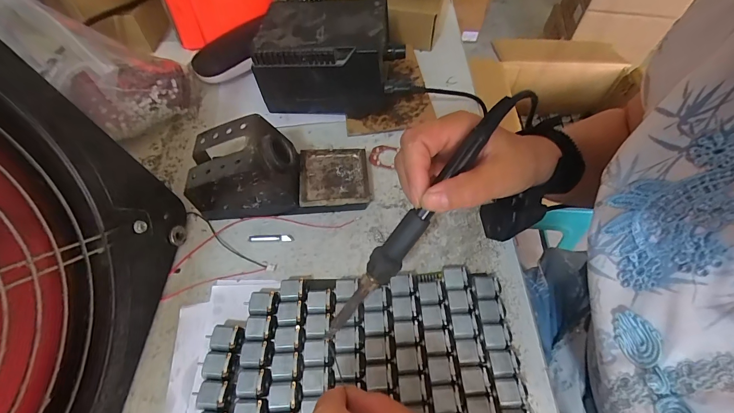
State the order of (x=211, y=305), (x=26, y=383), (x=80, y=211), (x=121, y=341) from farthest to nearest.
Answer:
1. (x=211, y=305)
2. (x=121, y=341)
3. (x=80, y=211)
4. (x=26, y=383)

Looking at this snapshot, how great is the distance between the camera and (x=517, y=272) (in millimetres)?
316

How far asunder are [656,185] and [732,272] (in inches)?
2.22

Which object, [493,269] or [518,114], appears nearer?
[493,269]

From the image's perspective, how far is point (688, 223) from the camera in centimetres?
18.8

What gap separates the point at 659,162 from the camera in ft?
0.663

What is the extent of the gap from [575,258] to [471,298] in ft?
0.784

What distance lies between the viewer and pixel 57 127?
224 mm

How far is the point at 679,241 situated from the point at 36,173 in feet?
1.217

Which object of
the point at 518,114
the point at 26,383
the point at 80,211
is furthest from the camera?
the point at 518,114

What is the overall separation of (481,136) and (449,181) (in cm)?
3.6

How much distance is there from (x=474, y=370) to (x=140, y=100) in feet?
1.332

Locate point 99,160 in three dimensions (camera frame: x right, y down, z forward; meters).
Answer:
(-0.196, -0.034, 0.254)

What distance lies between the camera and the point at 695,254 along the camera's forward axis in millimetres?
180

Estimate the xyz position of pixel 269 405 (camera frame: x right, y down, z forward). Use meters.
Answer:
(-0.069, 0.141, 0.246)

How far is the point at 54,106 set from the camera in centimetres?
22.5

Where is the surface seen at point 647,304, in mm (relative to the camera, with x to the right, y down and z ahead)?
(156, 54, 192)

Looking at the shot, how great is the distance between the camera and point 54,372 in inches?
8.04

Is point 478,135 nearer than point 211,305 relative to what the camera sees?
Yes

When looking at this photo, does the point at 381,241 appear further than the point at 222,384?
Yes

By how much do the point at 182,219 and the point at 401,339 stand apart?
0.236m

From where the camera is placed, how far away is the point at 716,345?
16.8 centimetres

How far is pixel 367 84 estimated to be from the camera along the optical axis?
0.381 metres
